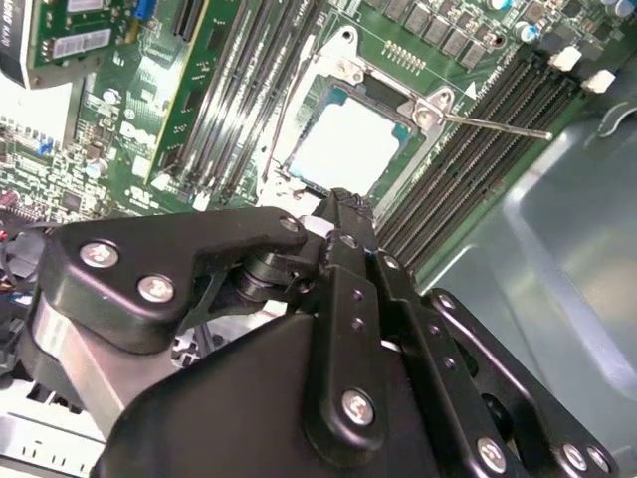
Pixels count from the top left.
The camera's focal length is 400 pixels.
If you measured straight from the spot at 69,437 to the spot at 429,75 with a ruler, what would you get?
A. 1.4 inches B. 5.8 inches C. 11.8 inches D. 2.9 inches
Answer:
C
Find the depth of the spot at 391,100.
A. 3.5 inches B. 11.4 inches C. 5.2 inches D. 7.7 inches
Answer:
D
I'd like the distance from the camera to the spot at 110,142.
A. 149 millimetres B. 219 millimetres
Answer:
B
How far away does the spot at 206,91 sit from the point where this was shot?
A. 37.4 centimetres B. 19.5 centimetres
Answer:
B
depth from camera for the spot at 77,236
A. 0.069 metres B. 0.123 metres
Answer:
A
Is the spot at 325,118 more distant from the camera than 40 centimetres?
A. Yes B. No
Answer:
B
